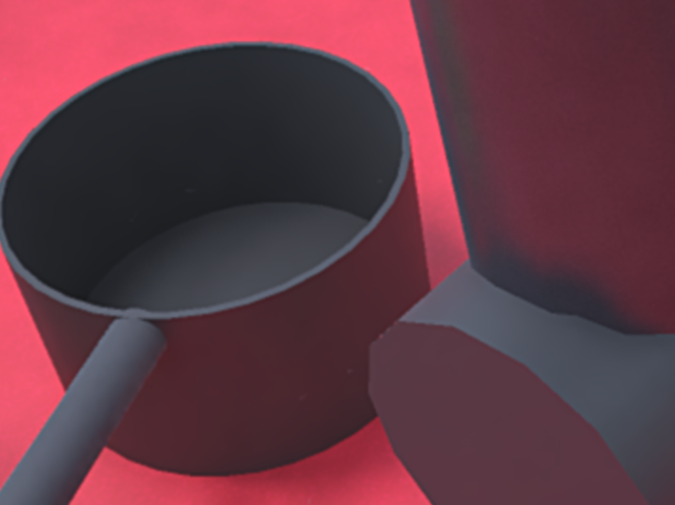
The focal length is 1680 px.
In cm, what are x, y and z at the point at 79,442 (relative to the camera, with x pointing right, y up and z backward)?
(-8.6, -6.3, -57.2)

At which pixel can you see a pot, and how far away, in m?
(194,229), 0.794 m

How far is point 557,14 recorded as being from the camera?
361 millimetres

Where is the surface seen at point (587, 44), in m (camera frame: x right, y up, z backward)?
(0.055, 0.046, -0.365)

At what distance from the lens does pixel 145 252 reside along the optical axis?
78.8cm

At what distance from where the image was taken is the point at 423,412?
46.5cm

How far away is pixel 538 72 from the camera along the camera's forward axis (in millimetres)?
373

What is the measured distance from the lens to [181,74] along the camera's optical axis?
2.458 feet

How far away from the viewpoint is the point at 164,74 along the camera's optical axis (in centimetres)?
74.7

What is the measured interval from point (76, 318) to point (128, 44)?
1.036 feet

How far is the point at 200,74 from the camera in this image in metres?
0.751

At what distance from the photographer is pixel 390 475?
67.2 centimetres
